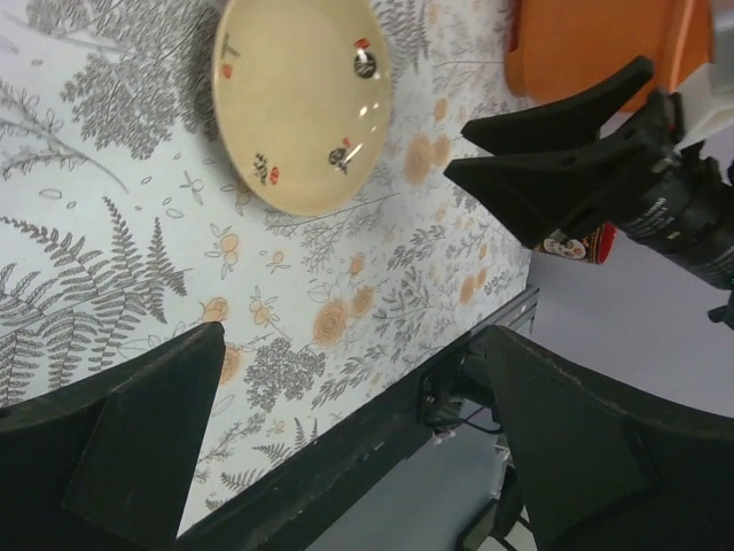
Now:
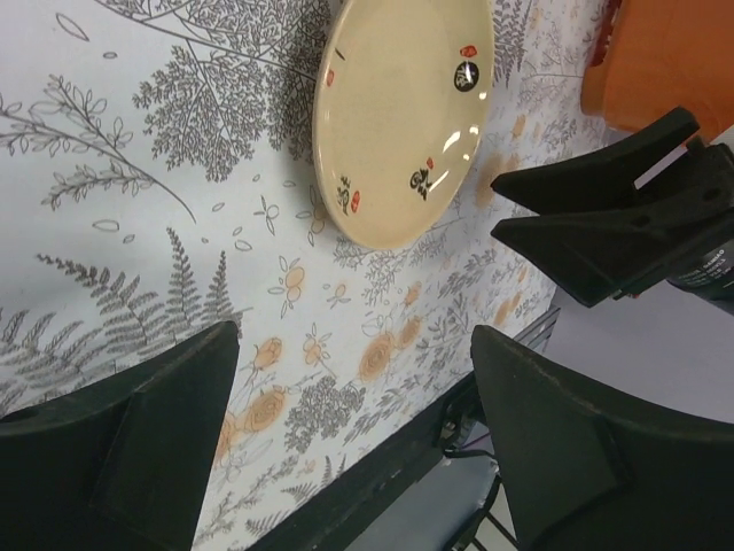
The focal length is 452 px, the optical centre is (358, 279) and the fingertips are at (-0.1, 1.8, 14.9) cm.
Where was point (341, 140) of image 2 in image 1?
[249, 122]
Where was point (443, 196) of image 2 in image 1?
[363, 168]
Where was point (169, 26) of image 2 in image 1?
[82, 38]
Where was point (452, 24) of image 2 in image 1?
[340, 23]
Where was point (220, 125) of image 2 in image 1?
[138, 113]
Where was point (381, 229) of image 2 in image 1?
[304, 198]
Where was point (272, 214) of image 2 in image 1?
[197, 187]
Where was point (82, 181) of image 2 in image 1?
[26, 158]
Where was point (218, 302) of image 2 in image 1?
[159, 262]
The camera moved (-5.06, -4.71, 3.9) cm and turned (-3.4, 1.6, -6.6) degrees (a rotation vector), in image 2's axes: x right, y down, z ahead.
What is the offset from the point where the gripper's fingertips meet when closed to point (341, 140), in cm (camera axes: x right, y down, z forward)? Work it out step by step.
Same point in image 1: (249, 122)
Lens distortion: small
Corrected for the turn = (249, 122) rotated by (3.4, -1.6, 6.6) degrees = (254, 77)
Disparity in x = 254 − 341 = -87 px
Pixels from centre = 254 − 358 = -104 px
Depth = (focal length × move right − pixels from centre × move ahead) / disparity = (452 × (-5.06) − (-104) × 3.9) / (-87) = (-2287.12 − (-405.6)) / (-87) = -1881.52 / (-87) = 21.6 cm
Right of the camera = (x − centre x) × depth / focal length = (341 − 358) × 21.6 / 452 = -0.8 cm
Down from the camera = (y − centre y) × depth / focal length = (140 − 279) × 21.6 / 452 = -6.6 cm
From the fingertips = (right, down, depth) − fingertips = (-0.8, -6.6, 21.6) − (-0.1, 1.8, 14.9) = (-0.7, -8.4, 6.7) cm
Between the fingers? no
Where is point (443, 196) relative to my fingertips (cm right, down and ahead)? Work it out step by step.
Same point in image 1: (363, 168)
Lens distortion: small
Corrected for the turn = (363, 168) rotated by (3.4, -1.6, 6.6) degrees = (365, 140)
Disparity in x = 365 − 443 = -78 px
Pixels from centre = 365 − 358 = 7 px
Depth = (focal length × move right − pixels from centre × move ahead) / disparity = (452 × (-5.06) − 7 × 3.9) / (-78) = (-2287.12 − 27.3) / (-78) = -2314.42 / (-78) = 29.7 cm
Right of the camera = (x − centre x) × depth / focal length = (443 − 358) × 29.7 / 452 = 5.6 cm
Down from the camera = (y − centre y) × depth / focal length = (196 − 279) × 29.7 / 452 = -5.5 cm
From the fingertips = (right, down, depth) − fingertips = (5.6, -5.5, 29.7) − (-0.1, 1.8, 14.9) = (5.7, -7.3, 14.8) cm
Between the fingers? no
